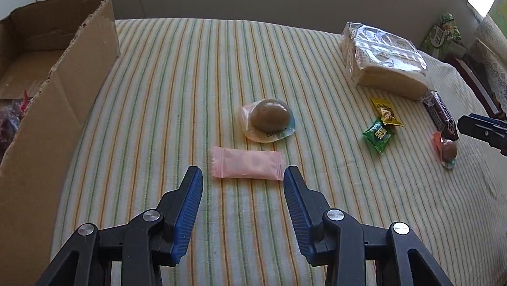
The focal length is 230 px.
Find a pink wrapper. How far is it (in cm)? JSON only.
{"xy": [247, 173], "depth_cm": 14.0}
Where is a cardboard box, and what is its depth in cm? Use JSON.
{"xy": [63, 89], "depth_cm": 10.3}
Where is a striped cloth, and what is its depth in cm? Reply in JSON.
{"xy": [247, 275], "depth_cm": 10.1}
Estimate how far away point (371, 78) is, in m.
0.21
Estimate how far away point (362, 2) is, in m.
0.57
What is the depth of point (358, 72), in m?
0.21
